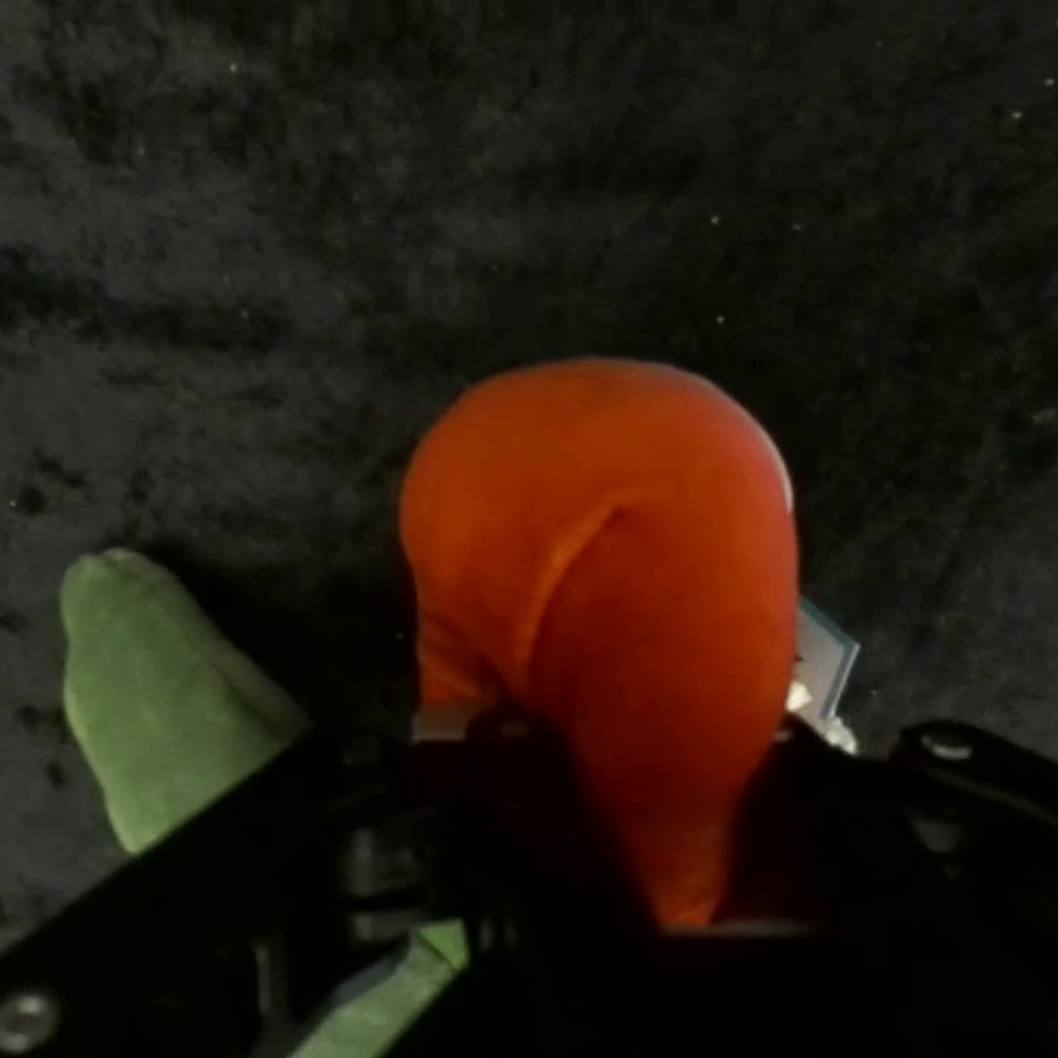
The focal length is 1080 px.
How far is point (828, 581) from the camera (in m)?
0.22
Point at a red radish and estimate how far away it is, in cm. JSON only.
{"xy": [606, 501], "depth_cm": 12.6}
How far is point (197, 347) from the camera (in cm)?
20.1
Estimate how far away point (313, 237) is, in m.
0.19
